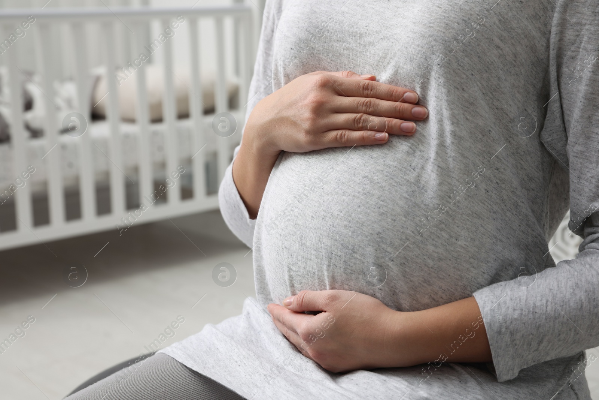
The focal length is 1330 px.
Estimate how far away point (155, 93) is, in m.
3.385
